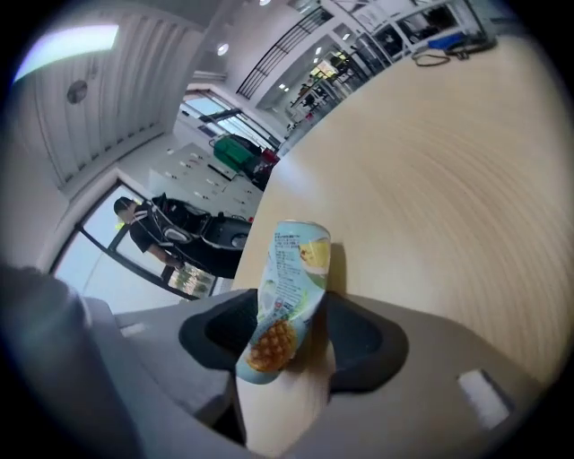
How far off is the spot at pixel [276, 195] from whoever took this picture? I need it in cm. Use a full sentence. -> The estimated depth of the spot at pixel [276, 195] from the camera is 35.1cm.
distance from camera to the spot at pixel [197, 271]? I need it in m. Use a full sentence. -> The estimated depth of the spot at pixel [197, 271] from the camera is 1.585m.
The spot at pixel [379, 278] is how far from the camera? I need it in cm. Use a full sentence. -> The z-distance from the camera to the spot at pixel [379, 278] is 8.1cm.
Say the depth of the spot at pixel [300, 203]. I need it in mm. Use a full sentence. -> Measured from the camera, the spot at pixel [300, 203] is 230mm away.
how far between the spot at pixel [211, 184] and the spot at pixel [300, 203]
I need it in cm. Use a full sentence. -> The segment joining the spot at pixel [211, 184] and the spot at pixel [300, 203] has a length of 168.7cm.
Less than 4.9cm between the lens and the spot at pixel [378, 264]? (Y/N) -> N
